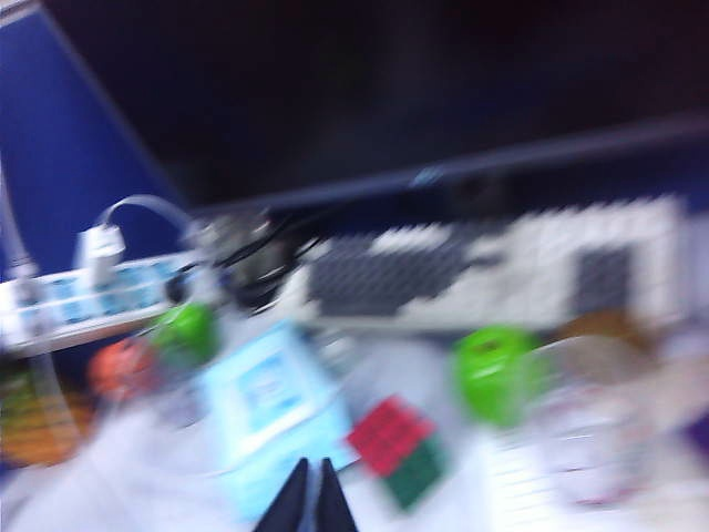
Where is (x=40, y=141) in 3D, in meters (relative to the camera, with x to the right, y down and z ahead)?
(-0.422, -0.162, 0.665)

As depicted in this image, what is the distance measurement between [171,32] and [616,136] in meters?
0.366

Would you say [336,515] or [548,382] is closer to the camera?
[336,515]

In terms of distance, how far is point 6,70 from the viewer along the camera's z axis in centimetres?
62.5

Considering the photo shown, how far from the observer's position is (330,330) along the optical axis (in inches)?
22.96

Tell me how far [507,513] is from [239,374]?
11.99 inches

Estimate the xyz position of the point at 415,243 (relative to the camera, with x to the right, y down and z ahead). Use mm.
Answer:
(66, -25, 599)

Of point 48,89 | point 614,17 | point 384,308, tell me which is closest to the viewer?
point 614,17

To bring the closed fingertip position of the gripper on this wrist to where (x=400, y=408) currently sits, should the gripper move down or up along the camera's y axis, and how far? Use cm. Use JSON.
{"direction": "down", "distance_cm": 8.1}

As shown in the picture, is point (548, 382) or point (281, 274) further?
point (281, 274)

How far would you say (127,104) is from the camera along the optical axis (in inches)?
20.12

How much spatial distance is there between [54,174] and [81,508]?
1.387 ft

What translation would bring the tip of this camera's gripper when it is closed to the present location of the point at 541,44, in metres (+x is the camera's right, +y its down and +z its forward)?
(0.129, -0.183, 0.241)

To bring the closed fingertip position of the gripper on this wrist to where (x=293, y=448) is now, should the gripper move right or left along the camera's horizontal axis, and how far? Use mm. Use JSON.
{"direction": "left", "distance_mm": 51}

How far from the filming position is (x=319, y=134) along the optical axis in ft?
1.476

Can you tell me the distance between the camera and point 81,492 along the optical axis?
1.859 ft

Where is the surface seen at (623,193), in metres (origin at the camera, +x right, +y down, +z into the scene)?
(0.274, -0.074, 0.529)

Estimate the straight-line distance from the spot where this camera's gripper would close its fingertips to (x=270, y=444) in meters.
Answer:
0.389

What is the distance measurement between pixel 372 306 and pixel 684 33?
366 millimetres

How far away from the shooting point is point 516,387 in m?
0.398

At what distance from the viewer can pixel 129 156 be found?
779 mm

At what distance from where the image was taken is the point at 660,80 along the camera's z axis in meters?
0.328

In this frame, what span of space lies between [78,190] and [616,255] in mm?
684

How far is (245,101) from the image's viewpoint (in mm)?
453

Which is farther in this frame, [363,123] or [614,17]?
[363,123]

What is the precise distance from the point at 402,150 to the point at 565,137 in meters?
0.129

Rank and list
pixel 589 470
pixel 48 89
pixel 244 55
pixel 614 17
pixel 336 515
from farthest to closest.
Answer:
1. pixel 48 89
2. pixel 244 55
3. pixel 589 470
4. pixel 614 17
5. pixel 336 515
